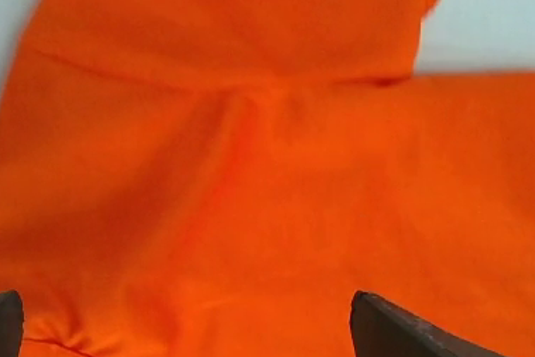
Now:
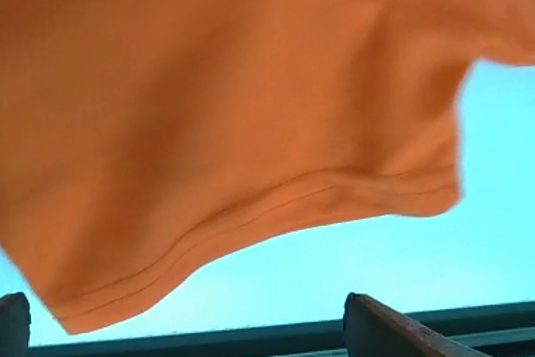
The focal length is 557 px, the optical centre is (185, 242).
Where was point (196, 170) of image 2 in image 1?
out of view
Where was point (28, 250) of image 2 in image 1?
out of view
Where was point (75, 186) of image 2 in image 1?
out of view
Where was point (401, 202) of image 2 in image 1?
out of view
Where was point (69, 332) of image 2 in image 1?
out of view
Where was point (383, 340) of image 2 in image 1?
on the gripper
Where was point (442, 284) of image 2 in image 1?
out of view
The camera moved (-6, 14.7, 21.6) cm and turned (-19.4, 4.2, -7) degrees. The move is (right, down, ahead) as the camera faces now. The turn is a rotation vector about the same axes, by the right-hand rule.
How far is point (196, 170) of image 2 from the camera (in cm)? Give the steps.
Same point in image 1: out of view, so can't triangulate
Estimated depth ≈ 17.8 cm
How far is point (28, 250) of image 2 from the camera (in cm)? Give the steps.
Same point in image 1: out of view, so can't triangulate
Estimated depth ≈ 17.7 cm
